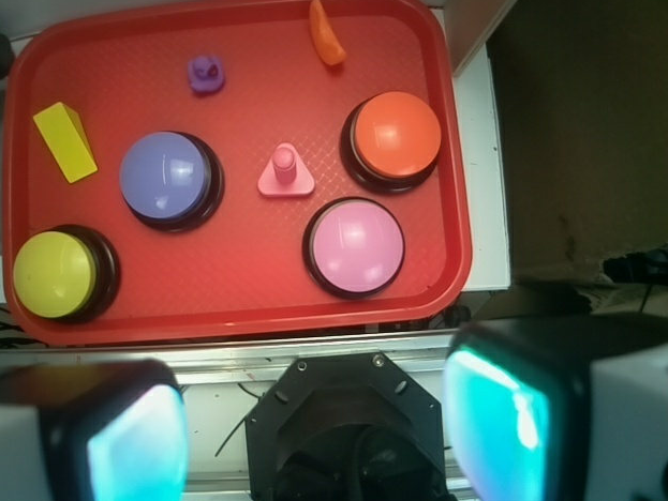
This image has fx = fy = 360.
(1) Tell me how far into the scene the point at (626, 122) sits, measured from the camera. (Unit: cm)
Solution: The camera is 22.9 centimetres from the point at (626, 122).
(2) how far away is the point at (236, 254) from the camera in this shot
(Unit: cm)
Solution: It's roughly 30.1 centimetres from the lens.
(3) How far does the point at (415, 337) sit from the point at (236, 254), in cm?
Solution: Straight line: 16.7 centimetres.
